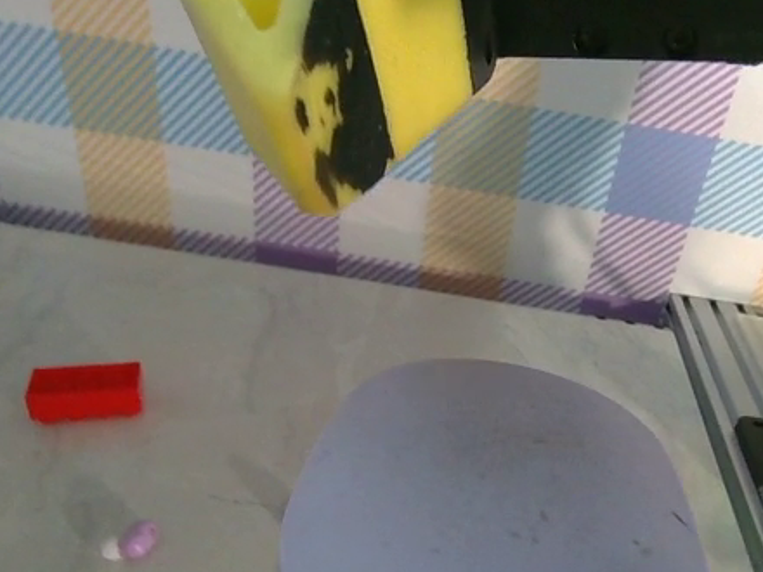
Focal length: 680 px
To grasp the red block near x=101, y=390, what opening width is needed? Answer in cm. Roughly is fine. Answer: 3 cm
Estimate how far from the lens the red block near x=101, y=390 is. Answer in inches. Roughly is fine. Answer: 17 in
